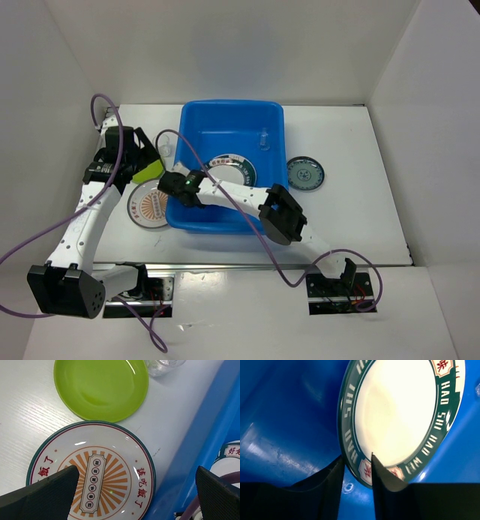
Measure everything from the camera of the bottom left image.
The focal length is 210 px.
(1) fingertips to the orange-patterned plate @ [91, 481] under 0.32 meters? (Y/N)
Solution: Y
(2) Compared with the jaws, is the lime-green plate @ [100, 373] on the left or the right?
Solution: left
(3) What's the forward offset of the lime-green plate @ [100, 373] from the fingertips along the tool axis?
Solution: 23.1 centimeters
